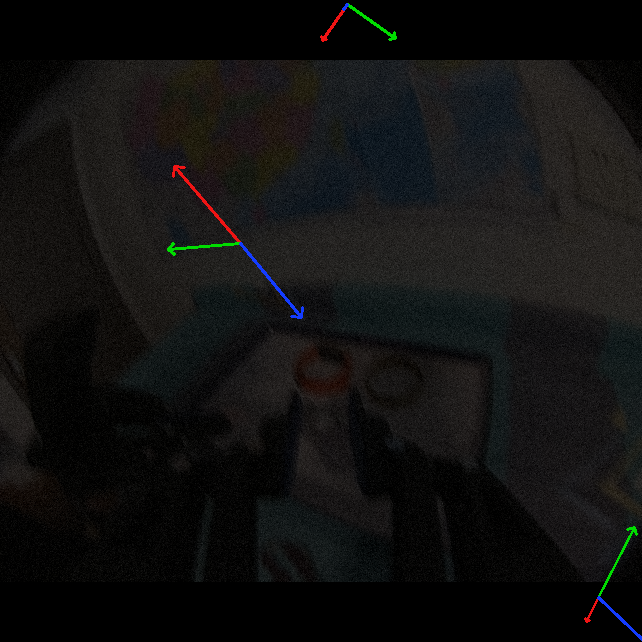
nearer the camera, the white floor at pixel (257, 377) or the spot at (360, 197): The spot at (360, 197)
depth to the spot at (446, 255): 266 mm
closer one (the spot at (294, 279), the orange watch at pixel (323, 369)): The orange watch at pixel (323, 369)
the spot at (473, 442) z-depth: 173 mm
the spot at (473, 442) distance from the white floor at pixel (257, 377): 266 mm
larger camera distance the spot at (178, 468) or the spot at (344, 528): The spot at (344, 528)
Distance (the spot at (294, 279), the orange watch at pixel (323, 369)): 193 mm
